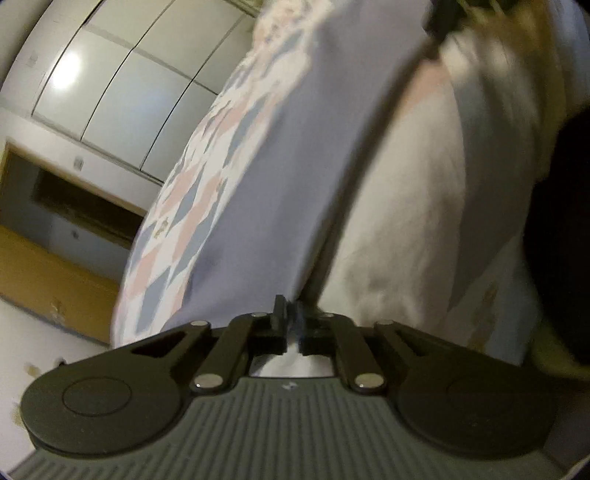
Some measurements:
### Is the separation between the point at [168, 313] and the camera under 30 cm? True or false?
false

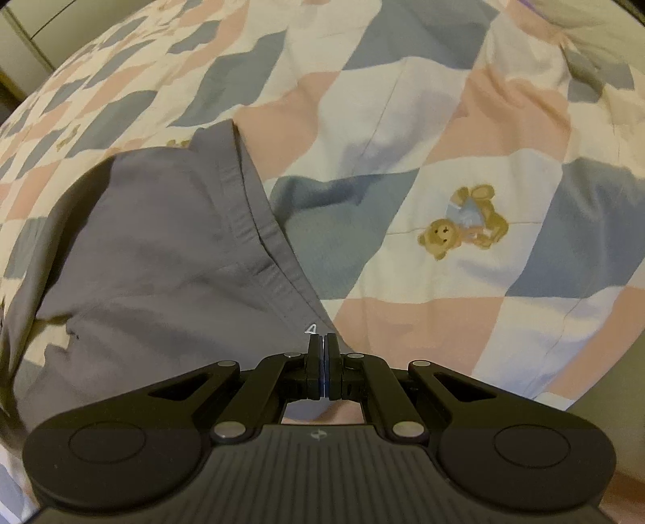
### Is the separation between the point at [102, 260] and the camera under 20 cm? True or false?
false

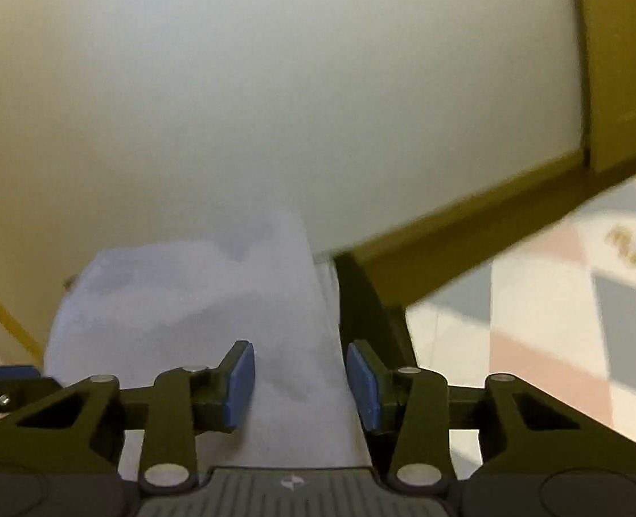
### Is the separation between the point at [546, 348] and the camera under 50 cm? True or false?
true

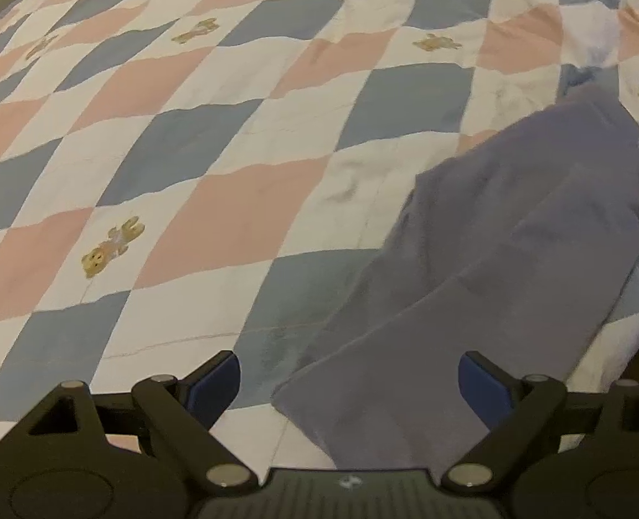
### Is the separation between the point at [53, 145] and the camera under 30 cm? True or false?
false

